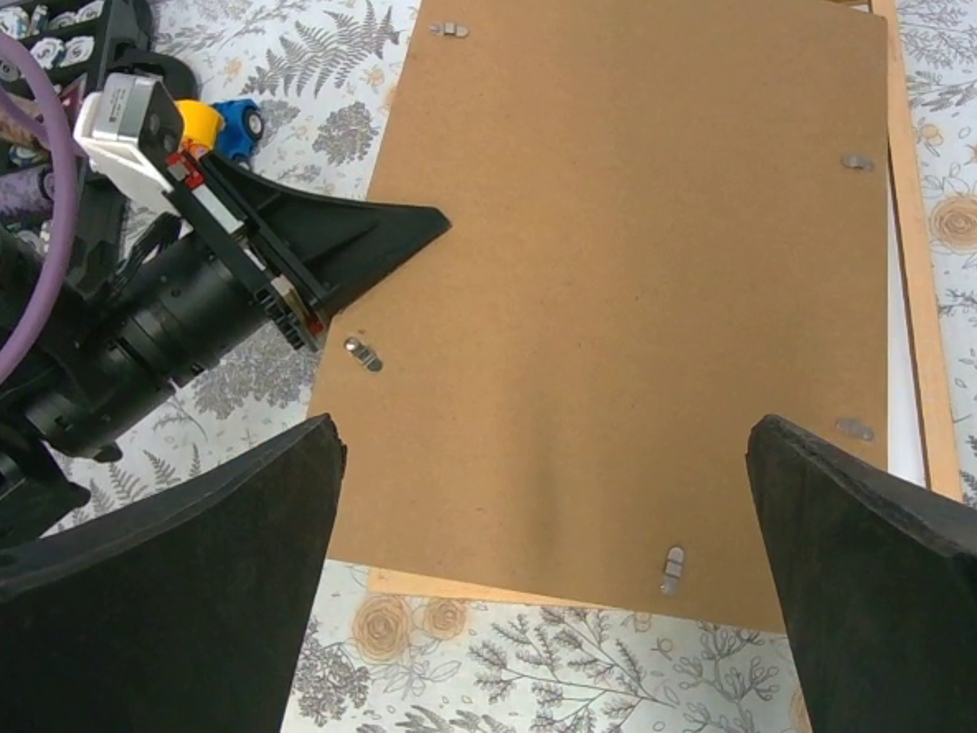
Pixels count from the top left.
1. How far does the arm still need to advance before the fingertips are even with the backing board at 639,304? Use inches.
The backing board at 639,304: 6.8 in.
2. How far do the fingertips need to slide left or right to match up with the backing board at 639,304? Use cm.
Around 4.9 cm right.
